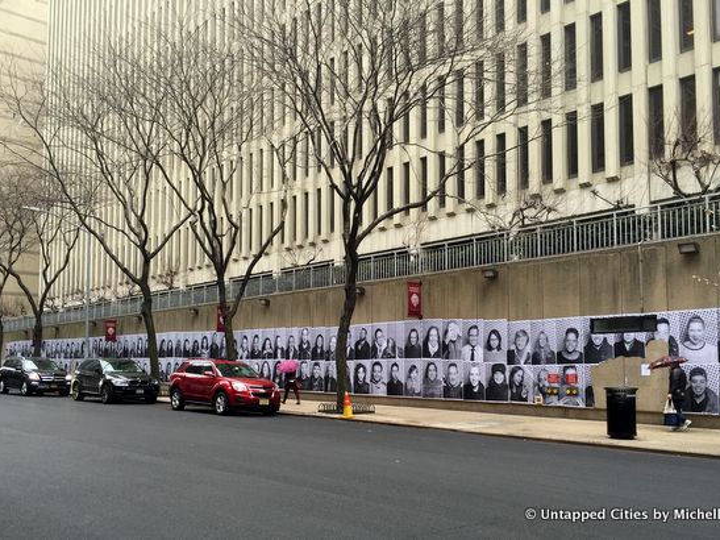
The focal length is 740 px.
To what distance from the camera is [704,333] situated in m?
17.4

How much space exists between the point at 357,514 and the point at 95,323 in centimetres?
4418

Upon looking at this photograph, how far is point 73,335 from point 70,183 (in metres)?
19.1

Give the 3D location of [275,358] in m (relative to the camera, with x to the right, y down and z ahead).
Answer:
(-3.53, 3.73, 31.32)

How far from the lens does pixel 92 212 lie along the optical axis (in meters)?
34.5

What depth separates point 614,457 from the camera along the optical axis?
13.1 meters

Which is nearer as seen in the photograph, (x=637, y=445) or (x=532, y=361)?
(x=637, y=445)

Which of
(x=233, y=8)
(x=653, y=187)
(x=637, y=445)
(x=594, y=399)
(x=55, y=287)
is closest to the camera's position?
(x=637, y=445)

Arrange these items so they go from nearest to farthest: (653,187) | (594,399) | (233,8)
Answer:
1. (594,399)
2. (653,187)
3. (233,8)

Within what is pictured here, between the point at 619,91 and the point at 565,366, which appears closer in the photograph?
the point at 565,366

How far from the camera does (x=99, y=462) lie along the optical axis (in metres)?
11.3

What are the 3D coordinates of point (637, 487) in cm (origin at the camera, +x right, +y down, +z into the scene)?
(362, 284, 962)

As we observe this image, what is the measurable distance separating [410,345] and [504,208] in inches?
348

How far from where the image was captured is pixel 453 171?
73.7ft

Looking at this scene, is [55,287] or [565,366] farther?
[55,287]

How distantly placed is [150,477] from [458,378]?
47.4ft

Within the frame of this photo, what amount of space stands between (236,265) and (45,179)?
42.9ft

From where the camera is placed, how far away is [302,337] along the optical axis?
3006cm

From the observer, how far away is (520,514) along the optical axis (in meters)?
7.77

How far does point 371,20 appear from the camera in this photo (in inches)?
867

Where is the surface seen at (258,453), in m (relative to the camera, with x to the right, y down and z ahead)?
(-1.70, 3.08, 12.53)

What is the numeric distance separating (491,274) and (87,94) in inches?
712

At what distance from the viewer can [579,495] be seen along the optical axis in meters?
8.90
